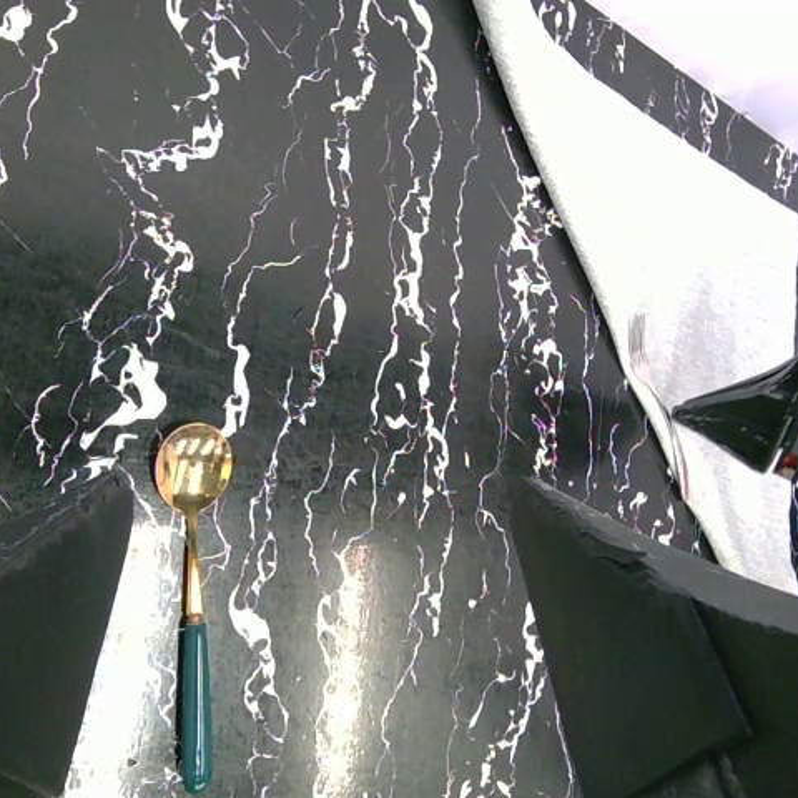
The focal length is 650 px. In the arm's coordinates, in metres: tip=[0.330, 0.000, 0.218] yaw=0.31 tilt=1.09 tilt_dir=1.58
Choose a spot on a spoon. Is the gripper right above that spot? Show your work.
Spoon: at (192, 469)
Spot straight below the gripper: (127, 492)
Error right in the picture ≈ 0.025 m
Error up in the picture ≈ 0.011 m
Picture right, in the arm's axes = (cos(yaw), sin(yaw)) = (cos(0.31), sin(0.31)) = (0.952, 0.305)
Picture up, in the arm's axes = (-sin(yaw), cos(yaw)) = (-0.305, 0.952)
Move = error right · picture right + error up · picture up = 0.025 · (0.952, 0.305) + 0.011 · (-0.305, 0.952) = (0.020, 0.018) m
Goal = tip + move = (0.330, 0.000) + (0.020, 0.018) = (0.350, 0.018) m
Length of the move = √(0.020² + 0.018²) = 0.027 m
Lined up (within 0.02 m)? 0.027 ≥ 0.02, so no
